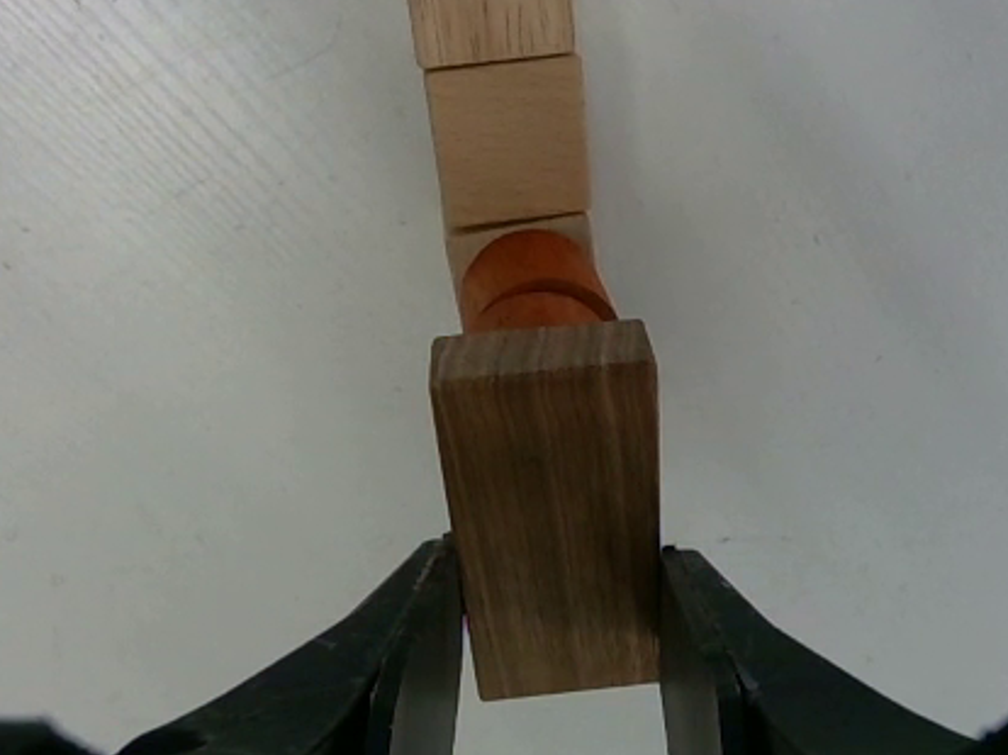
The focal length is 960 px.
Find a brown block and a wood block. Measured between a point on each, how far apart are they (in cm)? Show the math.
Brown block: pixel (510, 140), depth ≈ 18.3 cm
Wood block: pixel (549, 410), depth ≈ 12.7 cm
Gap across the image ≈ 5.3 cm
Depth gap = 18.3 − 12.7 = 5.6 cm
Total distance = √(gap across the image² + depth gap²) = √(5.3² + 5.6²) = 7.7 cm
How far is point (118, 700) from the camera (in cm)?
27.7
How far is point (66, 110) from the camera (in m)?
0.20
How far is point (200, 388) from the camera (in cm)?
23.1
